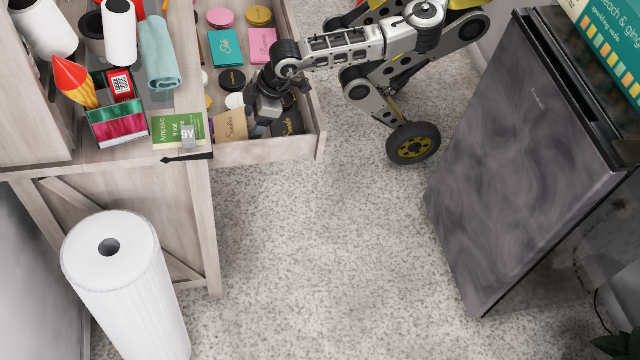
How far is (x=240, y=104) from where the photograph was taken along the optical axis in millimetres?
1236

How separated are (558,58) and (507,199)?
381mm

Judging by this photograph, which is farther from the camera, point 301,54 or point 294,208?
point 294,208

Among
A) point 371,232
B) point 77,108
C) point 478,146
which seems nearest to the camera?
point 77,108

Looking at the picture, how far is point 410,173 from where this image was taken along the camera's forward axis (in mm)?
1995

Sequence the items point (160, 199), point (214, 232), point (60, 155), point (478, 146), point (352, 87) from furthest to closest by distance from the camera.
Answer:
point (352, 87), point (478, 146), point (214, 232), point (160, 199), point (60, 155)

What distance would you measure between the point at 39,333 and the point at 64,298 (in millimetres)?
220

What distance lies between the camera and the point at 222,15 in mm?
1410

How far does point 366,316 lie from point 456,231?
1.289 ft

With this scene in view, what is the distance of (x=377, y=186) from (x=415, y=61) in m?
0.51

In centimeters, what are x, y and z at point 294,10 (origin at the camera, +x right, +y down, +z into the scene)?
(-12.1, -80.5, 247.4)

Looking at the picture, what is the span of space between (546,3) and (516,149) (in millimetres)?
893

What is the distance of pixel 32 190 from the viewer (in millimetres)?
1010

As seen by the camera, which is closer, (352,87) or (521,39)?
(521,39)

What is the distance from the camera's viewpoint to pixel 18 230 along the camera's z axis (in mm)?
1096

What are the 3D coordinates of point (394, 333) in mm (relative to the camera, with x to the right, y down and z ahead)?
(233, 481, 1631)

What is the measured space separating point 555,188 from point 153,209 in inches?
35.43

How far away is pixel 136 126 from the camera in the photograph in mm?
980

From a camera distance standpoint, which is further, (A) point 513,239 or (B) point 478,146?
(B) point 478,146

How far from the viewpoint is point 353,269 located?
68.53 inches

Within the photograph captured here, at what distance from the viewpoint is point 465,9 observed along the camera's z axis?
1.51 meters

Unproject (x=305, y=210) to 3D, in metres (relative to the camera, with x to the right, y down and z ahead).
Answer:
(-0.052, 0.108, 1.851)

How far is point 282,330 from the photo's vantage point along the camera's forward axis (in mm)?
1598
